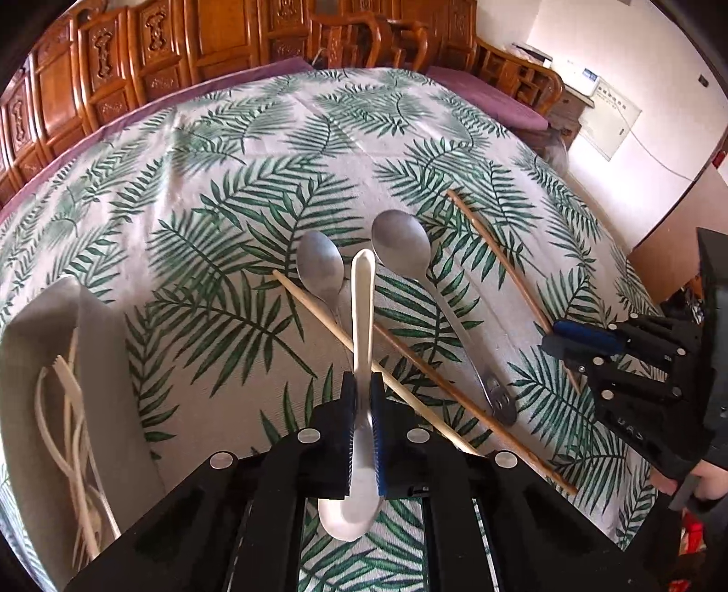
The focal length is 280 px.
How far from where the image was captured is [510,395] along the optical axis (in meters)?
0.156

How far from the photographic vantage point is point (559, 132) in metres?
1.066

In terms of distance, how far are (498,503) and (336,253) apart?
167 millimetres

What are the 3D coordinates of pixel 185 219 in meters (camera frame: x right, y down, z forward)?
(-0.148, -0.065, 0.195)

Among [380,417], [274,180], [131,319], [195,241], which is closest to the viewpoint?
[380,417]

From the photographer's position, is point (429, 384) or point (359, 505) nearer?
point (359, 505)

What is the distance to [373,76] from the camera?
418mm

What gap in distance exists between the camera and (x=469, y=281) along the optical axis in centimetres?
19.6

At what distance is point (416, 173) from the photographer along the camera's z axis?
25.4 cm

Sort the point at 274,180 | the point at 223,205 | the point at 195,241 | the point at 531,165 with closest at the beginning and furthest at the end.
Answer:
the point at 195,241 → the point at 223,205 → the point at 274,180 → the point at 531,165

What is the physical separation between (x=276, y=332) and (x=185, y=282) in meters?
0.079

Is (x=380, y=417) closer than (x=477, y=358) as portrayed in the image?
Yes

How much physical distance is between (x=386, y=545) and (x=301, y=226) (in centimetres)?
21.5

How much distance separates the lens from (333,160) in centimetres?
24.9

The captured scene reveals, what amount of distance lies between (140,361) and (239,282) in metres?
0.087

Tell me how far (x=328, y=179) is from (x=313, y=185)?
15mm

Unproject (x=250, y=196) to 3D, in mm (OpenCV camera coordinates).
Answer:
(-94, -84, 213)

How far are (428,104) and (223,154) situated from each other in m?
0.322

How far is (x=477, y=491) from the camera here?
0.061 metres

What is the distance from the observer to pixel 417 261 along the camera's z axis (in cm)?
19.2

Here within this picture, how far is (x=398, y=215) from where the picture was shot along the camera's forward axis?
0.193 m

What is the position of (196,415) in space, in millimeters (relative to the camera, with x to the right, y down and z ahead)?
(-94, 66, 128)

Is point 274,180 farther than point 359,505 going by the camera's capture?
Yes
